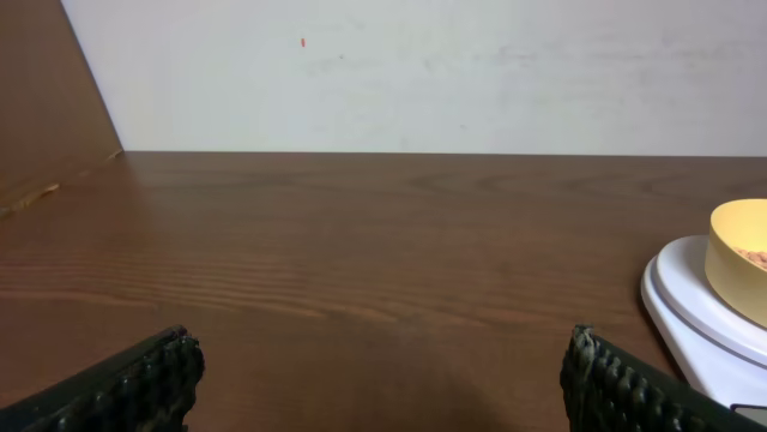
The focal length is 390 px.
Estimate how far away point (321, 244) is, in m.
0.405
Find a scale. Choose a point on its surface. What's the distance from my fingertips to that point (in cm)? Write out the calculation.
Where the fingertips would meet: pixel (382, 354), depth ≈ 9.5 cm
Scale: pixel (714, 341), depth ≈ 25.4 cm
Ahead = object depth - fingertip depth = 25.4 - 9.5 = 15.9 cm
Right of the fingertips ≈ 21.7 cm
Down from the fingertips ≈ 4.9 cm
Straight-line distance = √(ahead² + right² + down²) = √(15.9² + 21.7² + 4.9²) = 27.3 cm
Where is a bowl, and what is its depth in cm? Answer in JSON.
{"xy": [736, 276], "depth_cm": 24.6}
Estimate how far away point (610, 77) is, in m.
0.522
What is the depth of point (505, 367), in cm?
27.1
